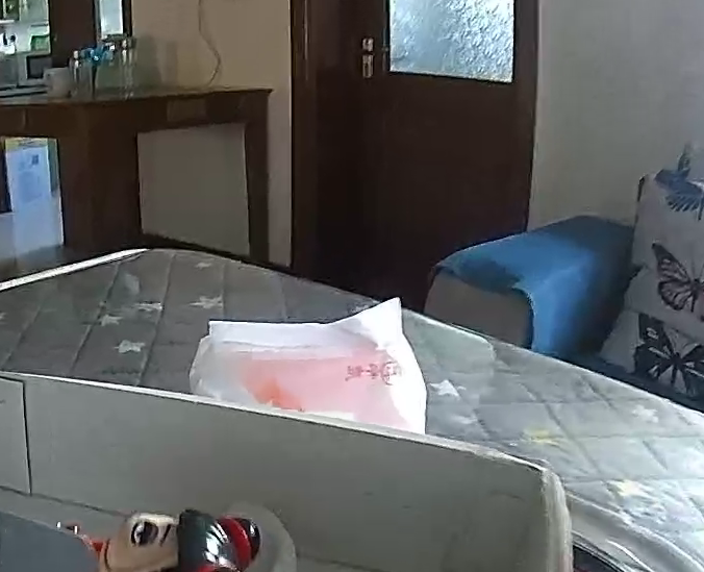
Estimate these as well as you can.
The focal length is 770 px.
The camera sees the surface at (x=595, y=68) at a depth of 77.5 in.
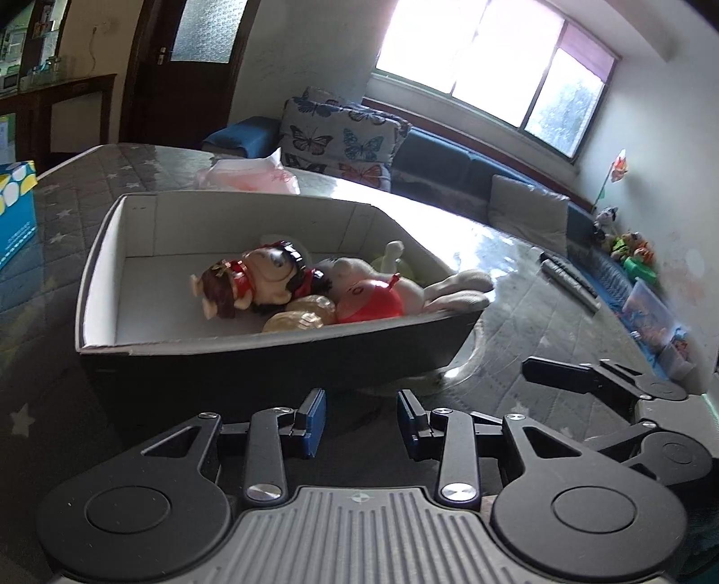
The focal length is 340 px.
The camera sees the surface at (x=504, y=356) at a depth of 13.6 in.
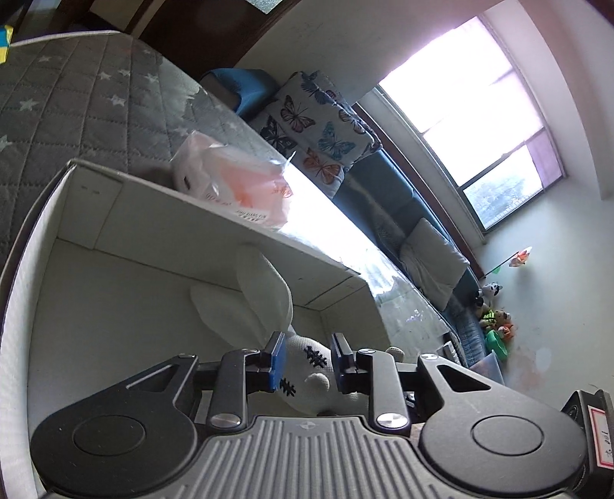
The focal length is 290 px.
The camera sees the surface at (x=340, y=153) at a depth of 58.7 in.
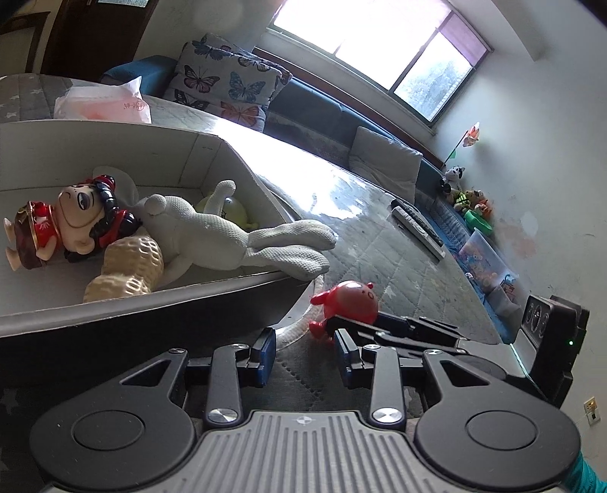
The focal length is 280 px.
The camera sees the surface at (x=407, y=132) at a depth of 102.6 in.
